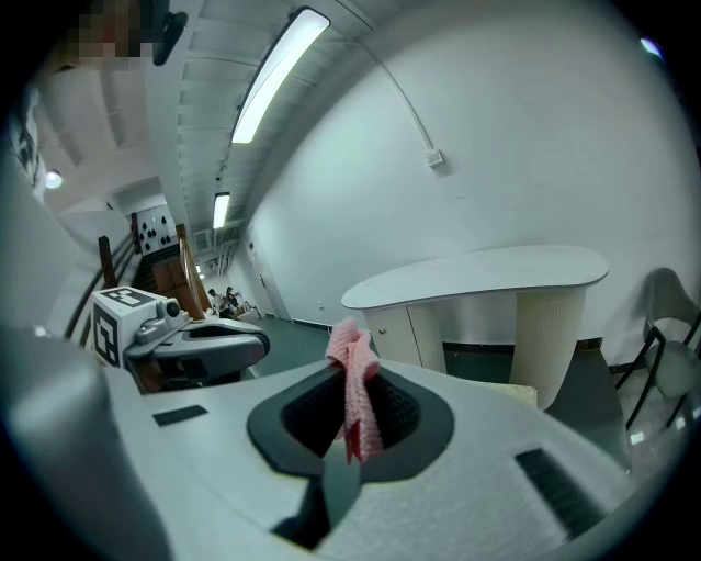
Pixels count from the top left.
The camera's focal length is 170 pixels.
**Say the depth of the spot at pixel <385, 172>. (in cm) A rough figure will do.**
99

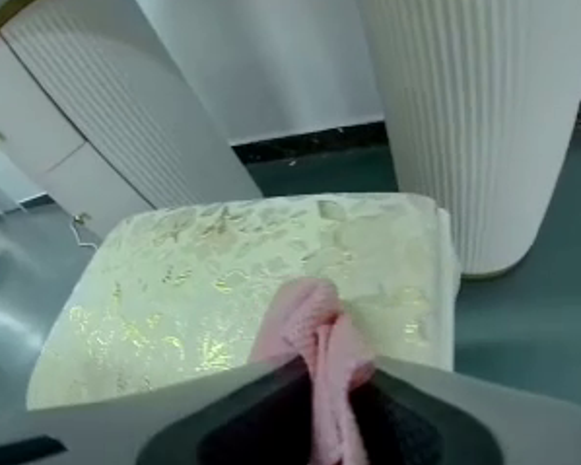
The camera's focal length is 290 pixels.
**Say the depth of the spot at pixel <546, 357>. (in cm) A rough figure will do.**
38

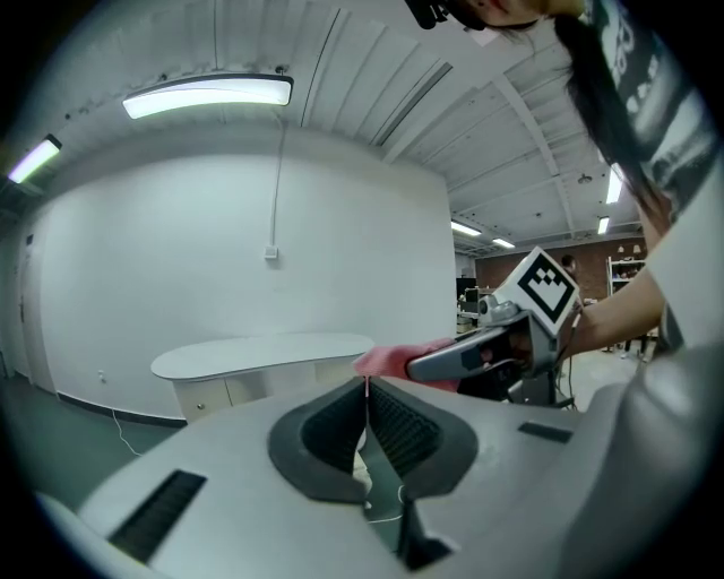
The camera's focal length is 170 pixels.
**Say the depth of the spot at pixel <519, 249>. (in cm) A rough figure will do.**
400

